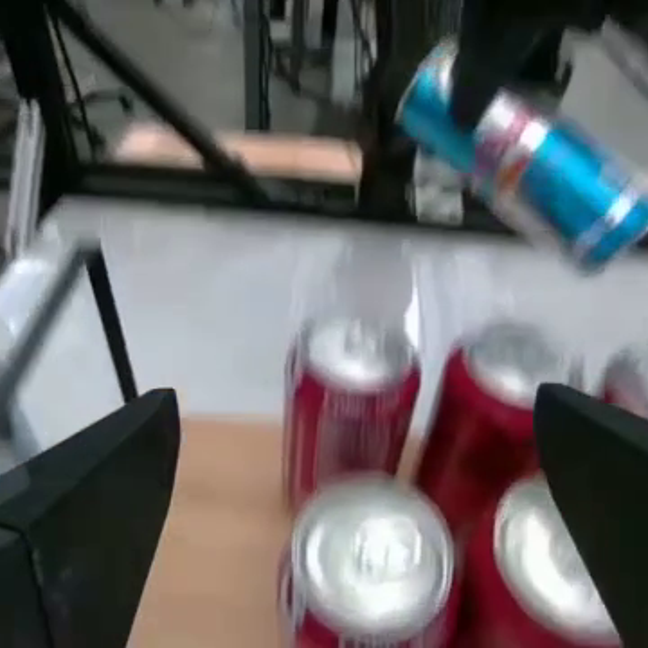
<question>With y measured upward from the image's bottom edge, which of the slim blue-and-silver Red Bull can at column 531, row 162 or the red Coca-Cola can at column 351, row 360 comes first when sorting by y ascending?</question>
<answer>the red Coca-Cola can</answer>
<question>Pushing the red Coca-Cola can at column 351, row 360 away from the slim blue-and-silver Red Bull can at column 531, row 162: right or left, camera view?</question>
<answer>left</answer>
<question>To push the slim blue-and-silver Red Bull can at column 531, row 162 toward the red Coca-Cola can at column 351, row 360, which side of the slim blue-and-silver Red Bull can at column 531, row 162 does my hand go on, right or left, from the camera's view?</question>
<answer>right</answer>
